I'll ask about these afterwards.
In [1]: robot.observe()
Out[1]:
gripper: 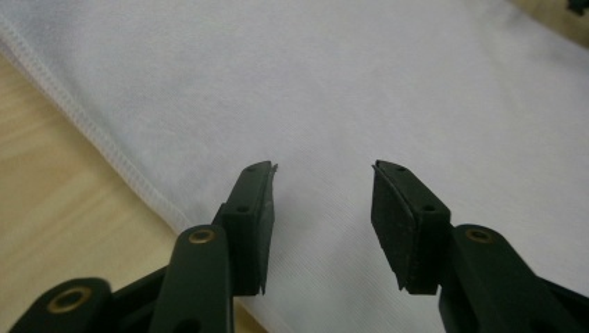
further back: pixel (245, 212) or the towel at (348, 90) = the towel at (348, 90)
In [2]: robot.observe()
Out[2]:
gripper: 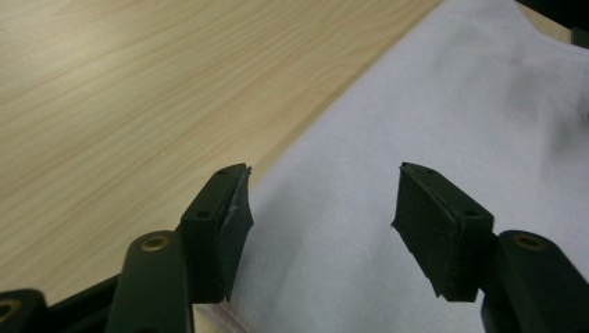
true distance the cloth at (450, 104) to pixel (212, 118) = 18 centimetres
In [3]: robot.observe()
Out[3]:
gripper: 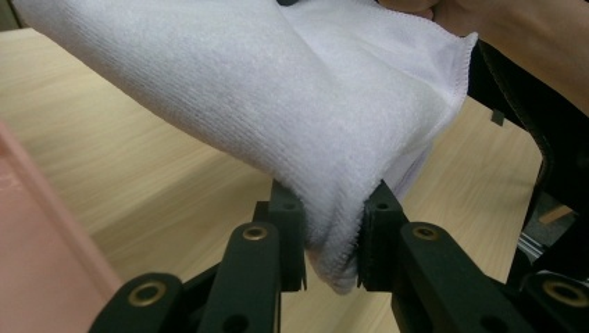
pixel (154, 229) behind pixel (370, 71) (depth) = 15 centimetres
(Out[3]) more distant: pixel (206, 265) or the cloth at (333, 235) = pixel (206, 265)
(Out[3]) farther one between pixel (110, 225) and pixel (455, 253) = pixel (110, 225)
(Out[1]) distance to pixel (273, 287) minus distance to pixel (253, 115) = -3 centimetres
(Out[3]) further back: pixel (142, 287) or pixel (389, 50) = pixel (389, 50)
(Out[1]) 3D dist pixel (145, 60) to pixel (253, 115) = 7 centimetres
